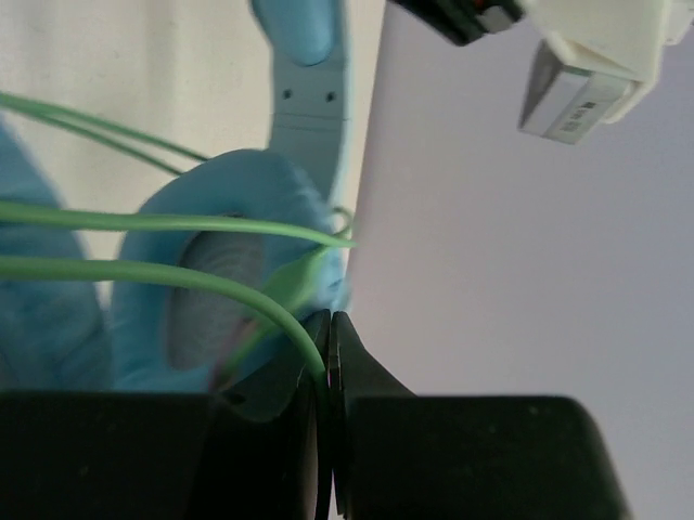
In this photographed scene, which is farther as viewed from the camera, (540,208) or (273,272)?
(540,208)

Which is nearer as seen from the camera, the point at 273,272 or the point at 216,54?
the point at 273,272

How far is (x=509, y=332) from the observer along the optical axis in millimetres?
602

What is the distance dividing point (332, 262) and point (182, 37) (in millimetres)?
273

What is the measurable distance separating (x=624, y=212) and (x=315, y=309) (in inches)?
20.31

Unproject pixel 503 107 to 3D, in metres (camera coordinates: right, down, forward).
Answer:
(0.201, -0.205, 0.544)

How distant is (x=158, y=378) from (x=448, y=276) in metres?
0.52

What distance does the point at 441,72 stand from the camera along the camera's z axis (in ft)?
1.86

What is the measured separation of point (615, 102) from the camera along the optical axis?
142mm

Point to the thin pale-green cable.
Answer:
[163, 223]

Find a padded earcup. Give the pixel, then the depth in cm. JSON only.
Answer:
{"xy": [146, 293], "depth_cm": 15.6}

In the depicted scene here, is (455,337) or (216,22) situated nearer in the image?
(216,22)

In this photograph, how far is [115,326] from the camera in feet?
0.51

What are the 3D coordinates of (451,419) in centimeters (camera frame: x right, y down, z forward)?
(0.8, 1.2, 3.2)

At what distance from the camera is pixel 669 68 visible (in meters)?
0.46

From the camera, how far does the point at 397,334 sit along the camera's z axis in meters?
0.68

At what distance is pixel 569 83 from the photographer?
14.1cm

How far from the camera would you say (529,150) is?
0.54 meters

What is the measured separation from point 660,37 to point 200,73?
31.4 centimetres
